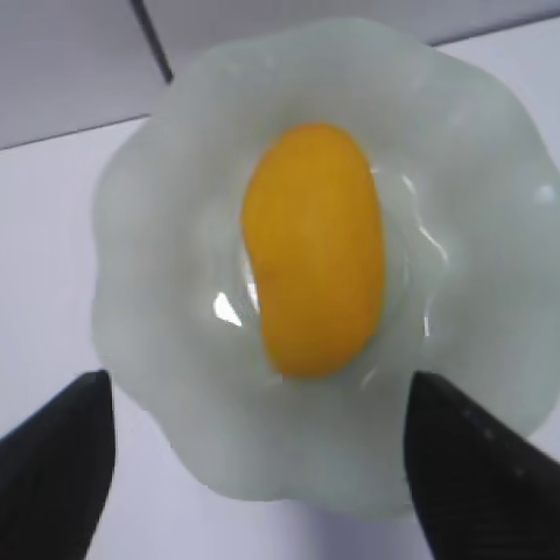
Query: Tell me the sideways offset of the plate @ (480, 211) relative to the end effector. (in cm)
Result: Right 11 cm.
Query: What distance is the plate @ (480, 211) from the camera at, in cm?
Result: 27 cm.
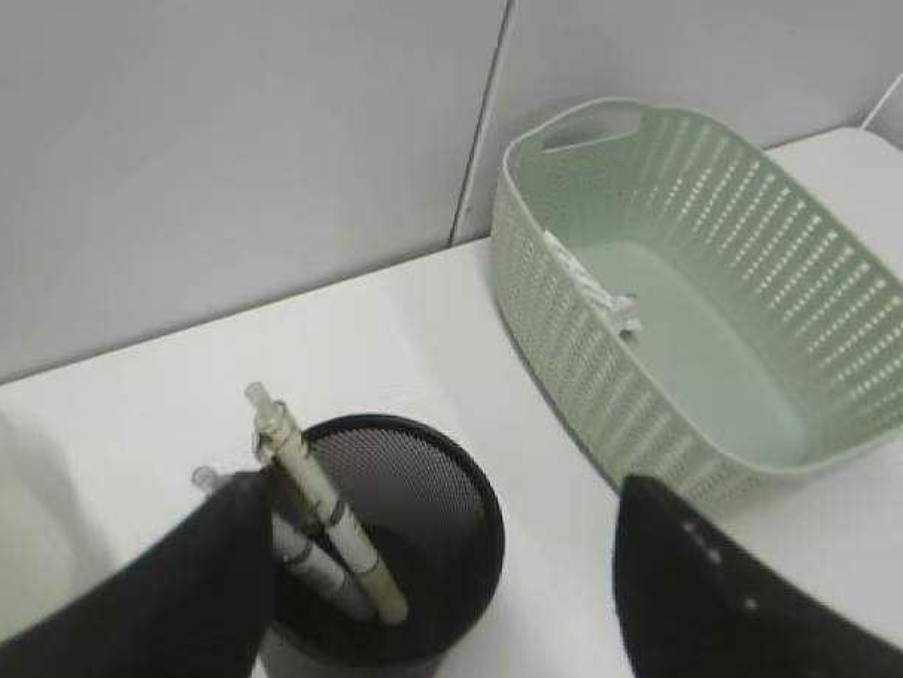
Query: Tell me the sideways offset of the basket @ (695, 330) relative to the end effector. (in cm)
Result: Right 15 cm.
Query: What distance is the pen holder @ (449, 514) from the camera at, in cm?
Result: 26 cm.
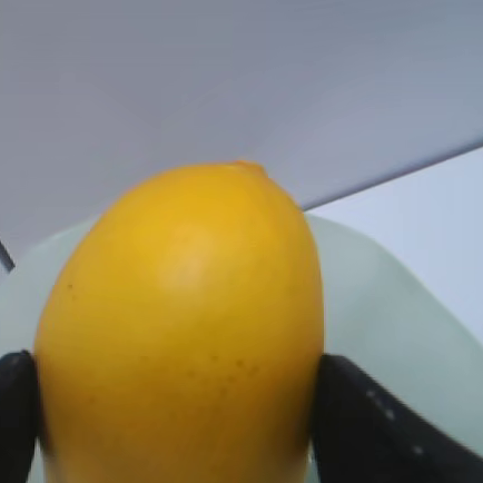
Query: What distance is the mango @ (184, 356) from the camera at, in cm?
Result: 9 cm.
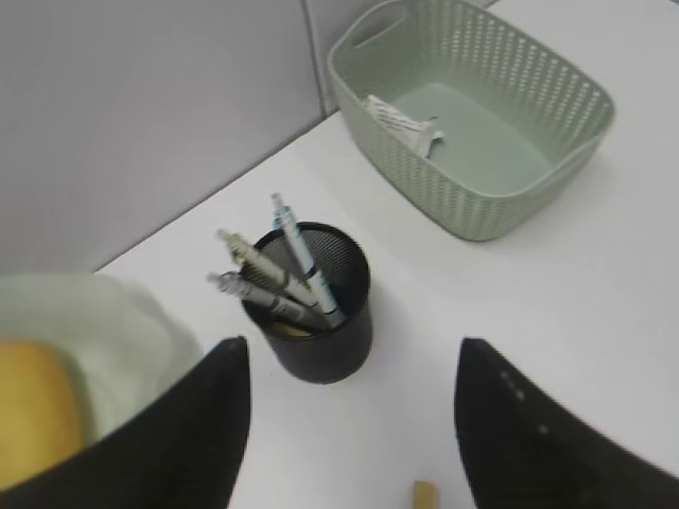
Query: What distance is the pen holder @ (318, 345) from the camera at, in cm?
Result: 32 cm.
